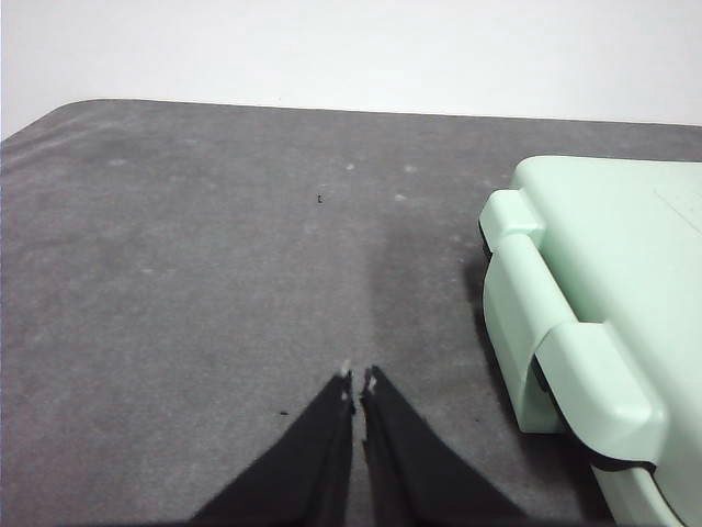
Determine the additional camera distance of the spot at pixel (x=82, y=197) over the spot at pixel (x=411, y=284). In cm, please. Tell me briefly.
About 8.3 centimetres further away.

What's the distance to the spot at pixel (x=479, y=115) from the camera position (cm)? Tell me briefly.
69.5 centimetres or so.

depth of the spot at pixel (x=160, y=232)
In cm, please. Tell me briefly.
The camera is 39.2 centimetres from the spot at pixel (x=160, y=232).

is the spot at pixel (x=428, y=34) more distant from the lens than the spot at pixel (x=137, y=449)
Yes.

Find the real distance, not the image one, between the spot at pixel (x=428, y=34) and the spot at pixel (x=411, y=284). In cm, please. Tell me briefly.
Around 42.3 centimetres, point to point.

Give me the depth of the spot at pixel (x=398, y=167). In cm, please. Tell me briefly.
Roughly 52.6 centimetres.

Calculate the distance from the spot at pixel (x=398, y=167) to the spot at pixel (x=479, y=115). In cm, please. Tell me briefly.
I get 23.5 centimetres.

